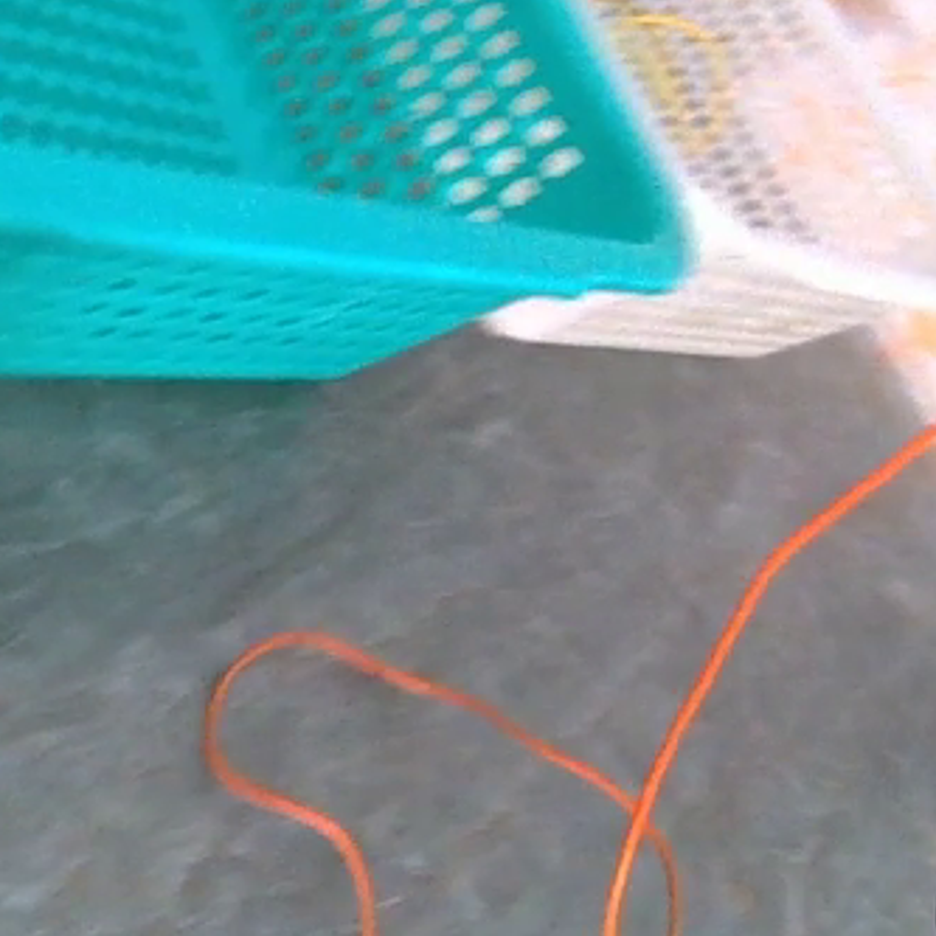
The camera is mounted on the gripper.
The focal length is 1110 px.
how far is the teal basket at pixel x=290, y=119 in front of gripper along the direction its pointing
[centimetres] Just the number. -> 30.0
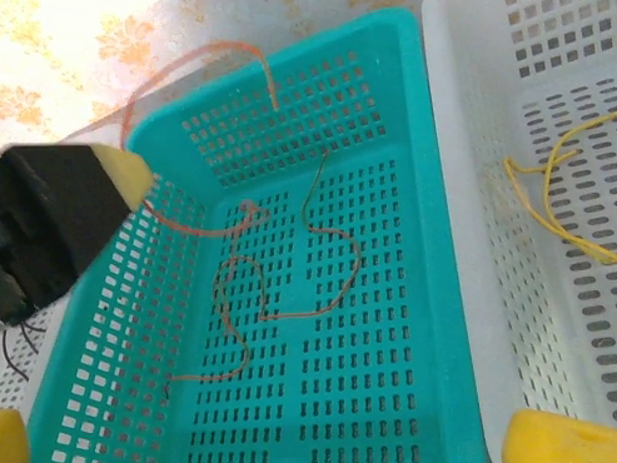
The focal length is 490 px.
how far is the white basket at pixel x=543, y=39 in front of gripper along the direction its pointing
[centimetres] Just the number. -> 30.6
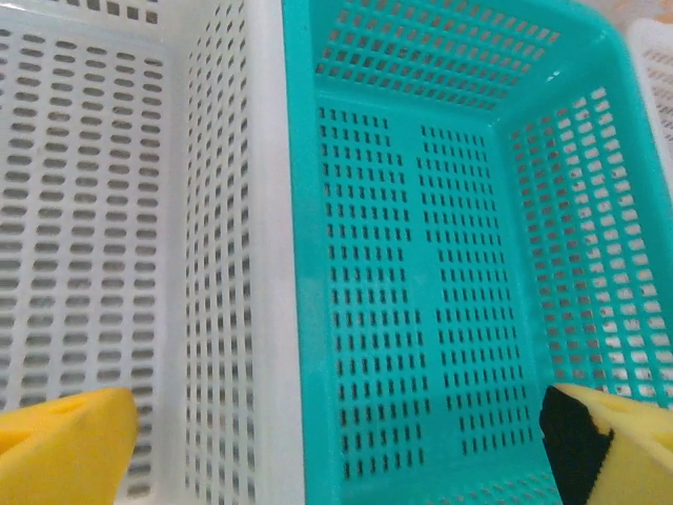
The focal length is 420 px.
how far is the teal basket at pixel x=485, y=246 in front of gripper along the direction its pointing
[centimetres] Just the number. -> 23.7
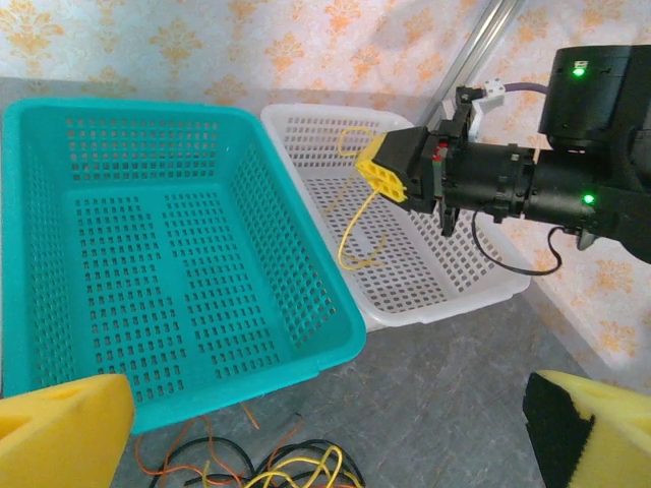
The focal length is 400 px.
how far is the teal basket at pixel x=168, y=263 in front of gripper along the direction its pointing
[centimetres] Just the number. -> 32.4
